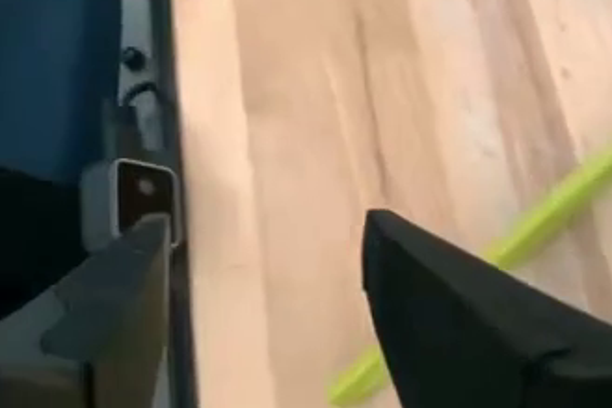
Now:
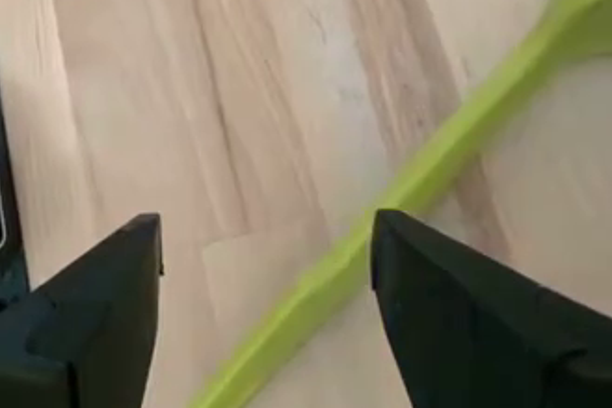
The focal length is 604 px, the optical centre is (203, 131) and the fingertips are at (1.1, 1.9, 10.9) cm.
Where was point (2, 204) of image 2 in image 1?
[178, 214]
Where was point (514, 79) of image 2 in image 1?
out of view
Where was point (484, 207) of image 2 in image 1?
[593, 244]
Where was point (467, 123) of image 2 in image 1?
[583, 181]
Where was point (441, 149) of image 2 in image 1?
[561, 199]
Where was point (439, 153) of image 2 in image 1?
[559, 202]
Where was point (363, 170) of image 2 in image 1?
[495, 210]
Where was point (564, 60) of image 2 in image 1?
out of view
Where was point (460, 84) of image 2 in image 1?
[579, 153]
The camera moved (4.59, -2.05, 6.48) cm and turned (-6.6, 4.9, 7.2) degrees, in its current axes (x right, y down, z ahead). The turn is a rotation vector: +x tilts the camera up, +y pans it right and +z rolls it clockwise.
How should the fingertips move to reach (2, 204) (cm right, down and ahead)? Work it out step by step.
Same point in image 1: (178, 214)
Lens distortion: small
Corrected for the turn = (178, 214) rotated by (6.6, -4.9, -7.2) degrees = (133, 150)
Parallax in x = 133 - 2 = 131 px
Pixels from centre = 133 - 203 = -70 px
Depth = (focal length * move right - pixels from centre * move ahead) / parallax = (604 * 4.59 - (-70) * 6.48) / 131 = (2772.36 - (-453.6)) / 131 = 3225.96 / 131 = 24.6 cm
Right of the camera = (x - centre x) * depth / focal length = (2 - 203) * 24.6 / 604 = -8.2 cm
Down from the camera = (y - centre y) * depth / focal length = (204 - 131) * 24.6 / 604 = 3.0 cm
From the fingertips = (right, down, depth) - fingertips = (-8.2, 3.0, 24.6) - (1.1, 1.9, 10.9) = (-9.3, 1.1, 13.7) cm
Between the fingers? no
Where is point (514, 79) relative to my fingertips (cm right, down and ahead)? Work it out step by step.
Same point in image 1: out of view, so can't triangulate
Depth ~ 13.1 cm
Right of the camera = (x - centre x) * depth / focal length = (514 - 203) * 13.1 / 604 = 6.7 cm
Down from the camera = (y - centre y) * depth / focal length = (79 - 131) * 13.1 / 604 = -1.1 cm
From the fingertips = (right, down, depth) - fingertips = (6.7, -1.1, 13.1) - (1.1, 1.9, 10.9) = (5.6, -3.0, 2.2) cm
Between the fingers? no
